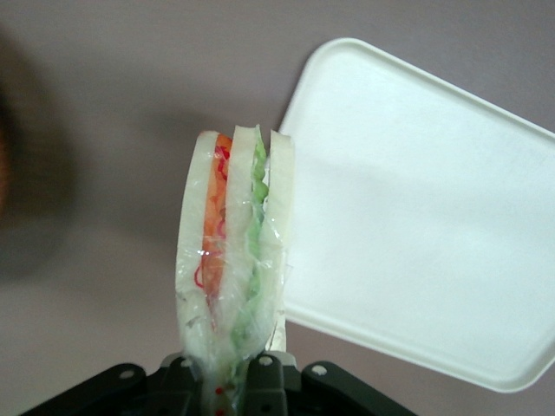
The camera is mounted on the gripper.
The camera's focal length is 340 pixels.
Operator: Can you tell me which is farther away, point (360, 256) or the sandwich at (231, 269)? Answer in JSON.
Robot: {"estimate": "point (360, 256)"}
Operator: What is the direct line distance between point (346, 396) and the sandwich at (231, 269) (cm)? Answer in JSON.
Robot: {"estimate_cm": 5.6}
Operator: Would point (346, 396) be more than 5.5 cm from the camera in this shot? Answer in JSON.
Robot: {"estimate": true}
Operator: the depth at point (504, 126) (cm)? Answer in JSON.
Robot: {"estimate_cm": 29.4}
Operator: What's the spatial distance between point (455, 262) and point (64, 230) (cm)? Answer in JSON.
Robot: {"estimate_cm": 39.5}
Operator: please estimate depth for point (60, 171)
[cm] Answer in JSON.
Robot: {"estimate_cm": 31.2}
